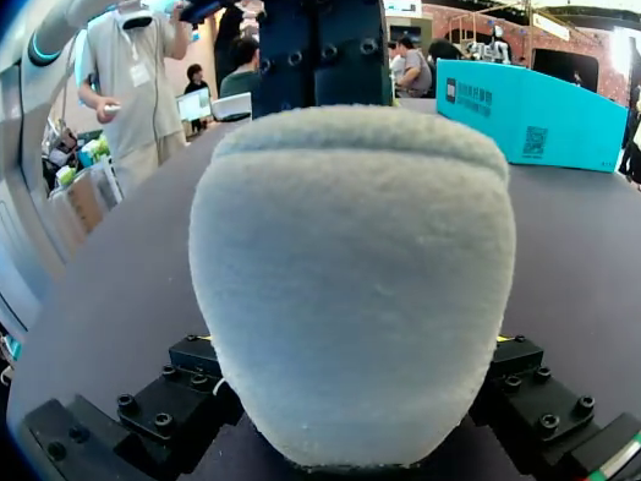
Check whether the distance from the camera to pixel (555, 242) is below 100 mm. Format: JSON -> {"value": false}
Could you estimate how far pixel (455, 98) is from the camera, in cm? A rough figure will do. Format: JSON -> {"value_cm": 42}
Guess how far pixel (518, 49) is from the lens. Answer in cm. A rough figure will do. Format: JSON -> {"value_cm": 333}
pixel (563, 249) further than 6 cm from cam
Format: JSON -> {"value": true}
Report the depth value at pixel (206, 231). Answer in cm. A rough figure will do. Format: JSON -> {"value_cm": 5}
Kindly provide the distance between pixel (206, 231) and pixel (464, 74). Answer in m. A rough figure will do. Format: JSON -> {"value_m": 0.52}
